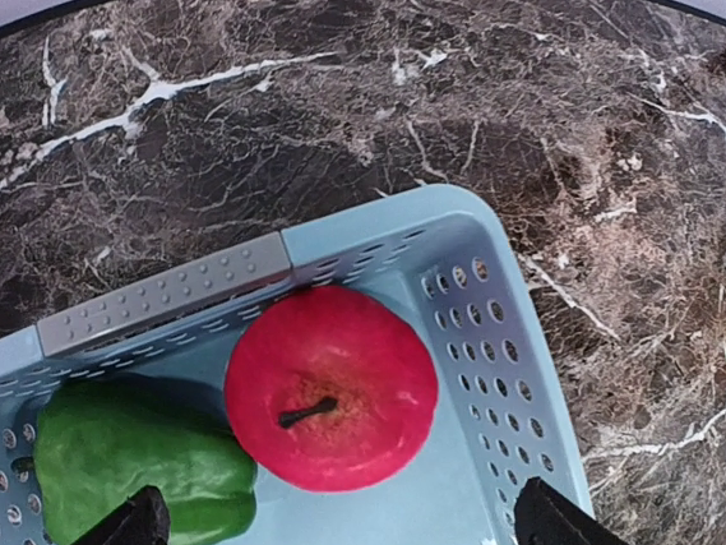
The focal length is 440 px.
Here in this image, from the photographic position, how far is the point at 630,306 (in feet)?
0.79

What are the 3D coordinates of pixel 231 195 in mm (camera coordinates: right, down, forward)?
(-64, -38, 205)

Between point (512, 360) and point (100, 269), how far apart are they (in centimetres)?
18.7

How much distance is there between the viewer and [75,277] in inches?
7.21

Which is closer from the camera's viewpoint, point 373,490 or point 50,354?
point 50,354

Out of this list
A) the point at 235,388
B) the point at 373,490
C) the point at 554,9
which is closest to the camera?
the point at 235,388

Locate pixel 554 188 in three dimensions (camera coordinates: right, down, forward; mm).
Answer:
(115, -50, 243)

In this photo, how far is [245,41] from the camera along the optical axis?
22.1 centimetres

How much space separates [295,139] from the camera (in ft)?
0.71

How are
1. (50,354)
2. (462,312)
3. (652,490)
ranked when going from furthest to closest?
(652,490), (462,312), (50,354)

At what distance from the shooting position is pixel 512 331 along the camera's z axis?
138mm

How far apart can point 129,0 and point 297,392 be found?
0.849ft

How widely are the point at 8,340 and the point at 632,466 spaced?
322 mm

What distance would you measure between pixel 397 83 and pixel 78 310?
0.661ft

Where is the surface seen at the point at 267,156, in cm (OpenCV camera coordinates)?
(-4.8, -5.9, 21.2)

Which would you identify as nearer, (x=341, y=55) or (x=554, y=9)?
(x=341, y=55)

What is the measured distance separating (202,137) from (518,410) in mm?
192

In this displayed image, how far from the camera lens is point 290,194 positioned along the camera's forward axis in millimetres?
211

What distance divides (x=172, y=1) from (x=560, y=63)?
26.1 centimetres

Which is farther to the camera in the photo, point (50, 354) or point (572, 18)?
point (572, 18)

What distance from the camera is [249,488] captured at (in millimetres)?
144

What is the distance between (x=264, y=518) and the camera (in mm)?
179

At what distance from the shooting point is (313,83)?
224mm
